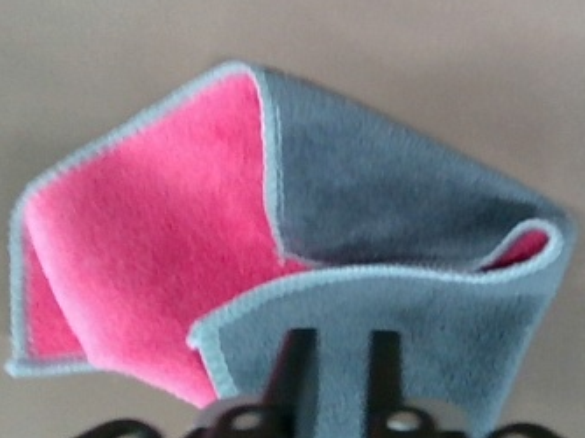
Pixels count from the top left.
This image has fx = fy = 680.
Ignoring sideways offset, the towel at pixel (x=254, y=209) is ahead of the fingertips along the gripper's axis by 7.1 cm.
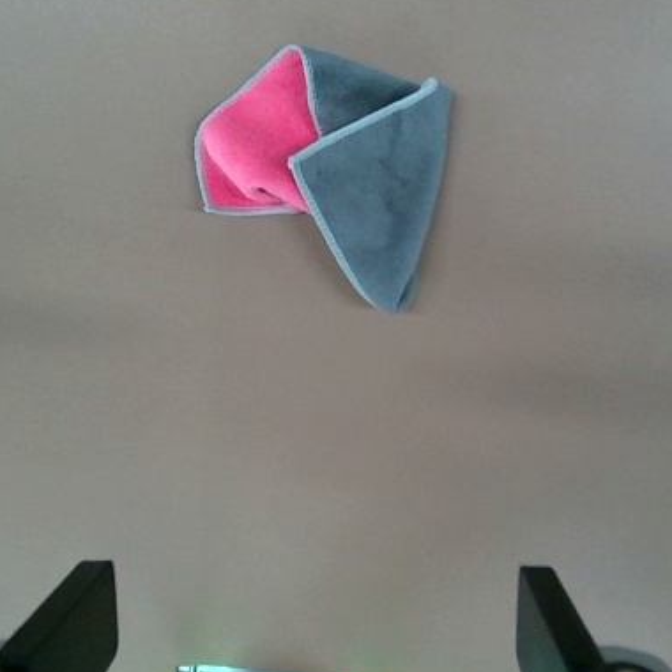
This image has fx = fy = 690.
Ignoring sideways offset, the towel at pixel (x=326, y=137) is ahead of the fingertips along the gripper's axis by 33.4 cm.
